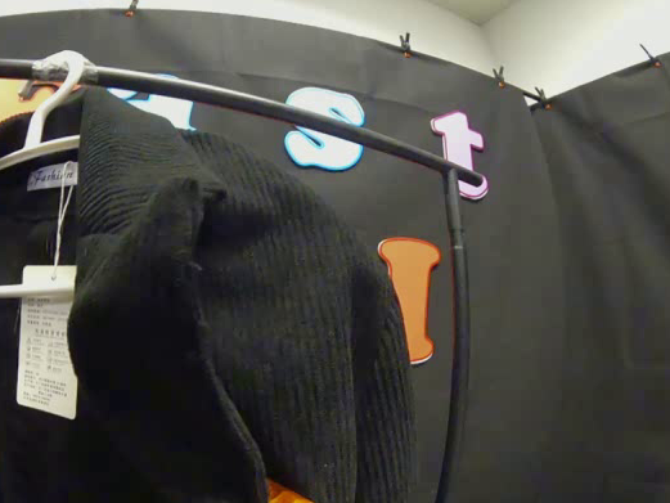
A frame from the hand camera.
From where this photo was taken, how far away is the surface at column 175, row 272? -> Approx. 10.8 cm
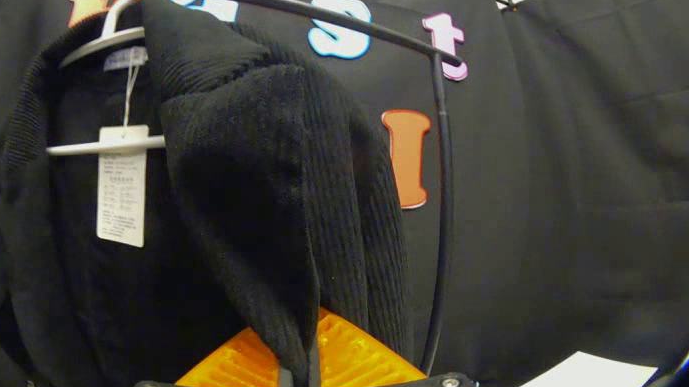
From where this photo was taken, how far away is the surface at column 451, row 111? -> Approx. 103.9 cm
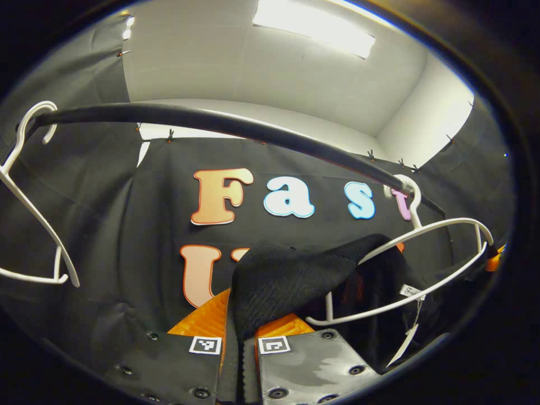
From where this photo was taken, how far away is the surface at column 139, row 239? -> Approx. 58.8 cm
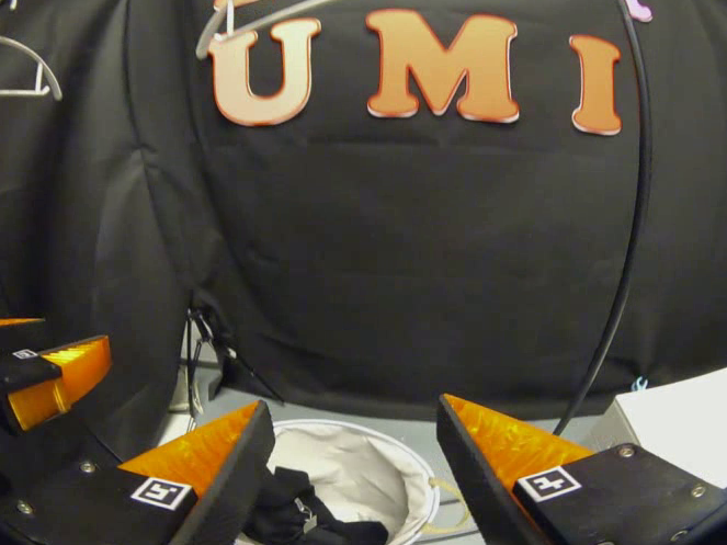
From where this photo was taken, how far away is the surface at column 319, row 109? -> Approx. 83.5 cm
